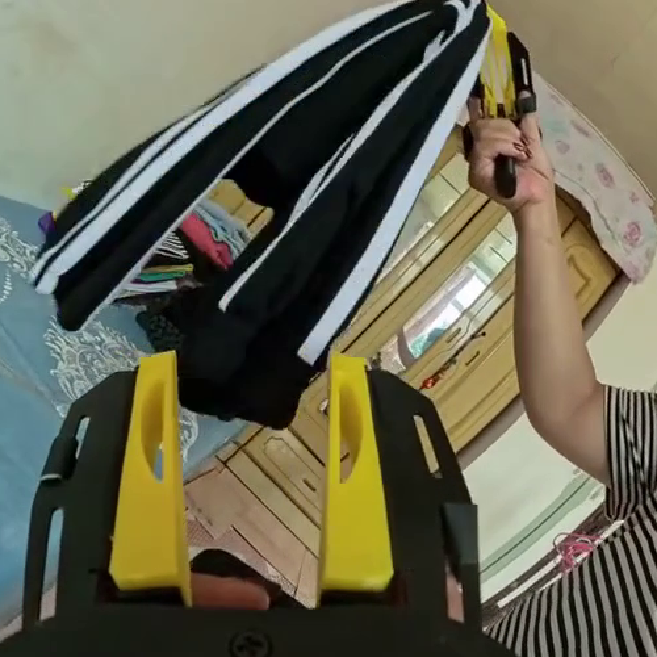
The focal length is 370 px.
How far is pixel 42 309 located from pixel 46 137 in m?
0.576

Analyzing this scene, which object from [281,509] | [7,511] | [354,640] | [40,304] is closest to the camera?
[354,640]

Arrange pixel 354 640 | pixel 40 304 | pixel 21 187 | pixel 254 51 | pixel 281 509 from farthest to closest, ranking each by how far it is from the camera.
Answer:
pixel 281 509 > pixel 254 51 > pixel 21 187 > pixel 40 304 > pixel 354 640

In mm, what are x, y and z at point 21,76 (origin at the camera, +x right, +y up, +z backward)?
(-674, 637, -561)

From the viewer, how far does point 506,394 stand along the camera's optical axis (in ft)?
4.997

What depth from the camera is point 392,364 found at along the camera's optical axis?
1.546 metres

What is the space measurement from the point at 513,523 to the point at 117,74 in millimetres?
2305

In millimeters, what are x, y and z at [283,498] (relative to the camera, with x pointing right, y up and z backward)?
(-193, -796, -1616)

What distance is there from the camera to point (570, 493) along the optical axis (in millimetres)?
1484

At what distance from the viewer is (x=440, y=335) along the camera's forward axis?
151.9 centimetres

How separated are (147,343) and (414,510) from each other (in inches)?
34.66

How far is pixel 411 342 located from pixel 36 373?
1.345 m

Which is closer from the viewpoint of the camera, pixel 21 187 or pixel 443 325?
pixel 21 187

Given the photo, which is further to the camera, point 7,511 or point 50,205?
point 50,205

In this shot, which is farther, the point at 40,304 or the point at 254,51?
the point at 254,51

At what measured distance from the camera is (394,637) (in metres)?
0.045

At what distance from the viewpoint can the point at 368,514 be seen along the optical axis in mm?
71

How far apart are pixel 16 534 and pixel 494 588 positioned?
2.074m

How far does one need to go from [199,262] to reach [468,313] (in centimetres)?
106.9

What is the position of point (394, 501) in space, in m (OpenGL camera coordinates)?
(0.016, -0.037, -0.075)

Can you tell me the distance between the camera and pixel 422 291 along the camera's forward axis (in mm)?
1533

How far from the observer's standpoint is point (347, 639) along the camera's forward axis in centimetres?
4.4

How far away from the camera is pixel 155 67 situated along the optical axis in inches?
35.40
